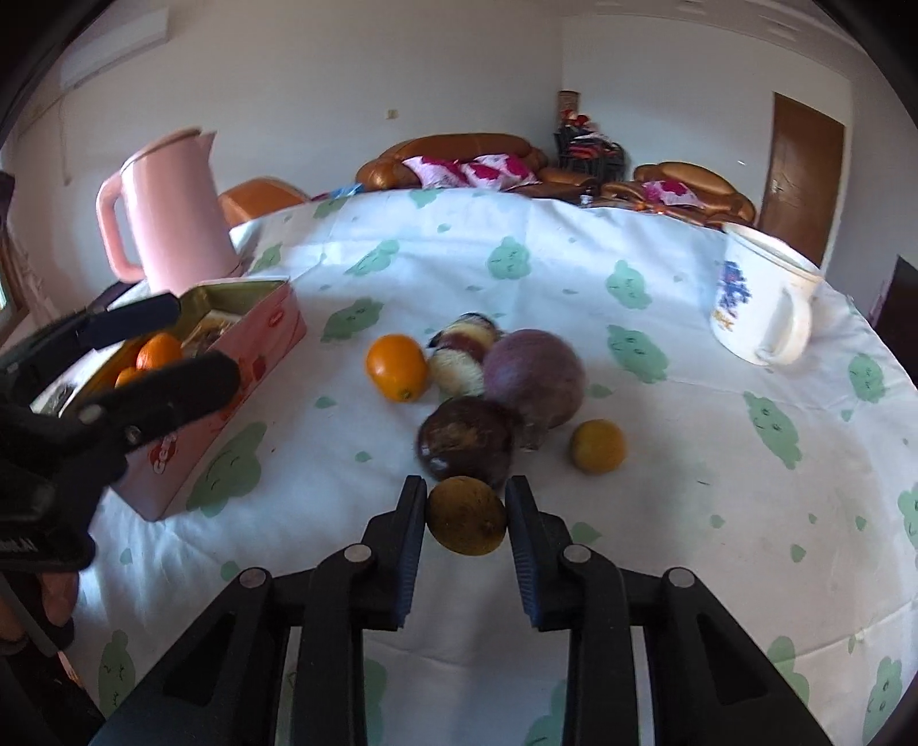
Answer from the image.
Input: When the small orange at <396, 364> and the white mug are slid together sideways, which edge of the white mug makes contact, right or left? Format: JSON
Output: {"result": "left"}
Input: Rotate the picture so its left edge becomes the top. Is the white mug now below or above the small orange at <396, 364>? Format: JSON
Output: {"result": "below"}
